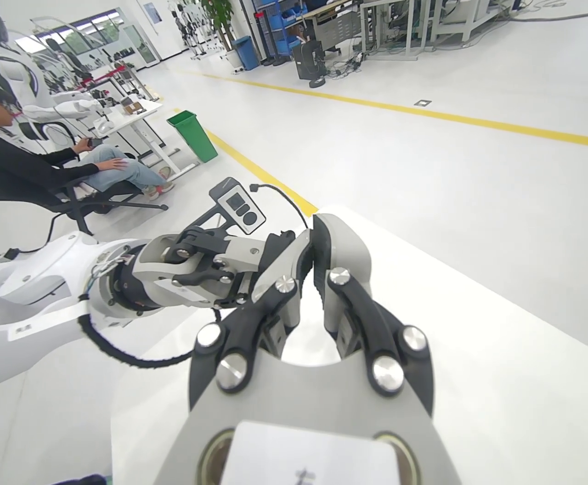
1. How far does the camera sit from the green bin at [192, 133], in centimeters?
~210.4 centimeters
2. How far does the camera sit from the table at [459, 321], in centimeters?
~31.4 centimeters
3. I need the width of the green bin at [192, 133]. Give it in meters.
~0.228 meters
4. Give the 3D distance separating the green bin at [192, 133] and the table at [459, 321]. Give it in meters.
~2.556 meters
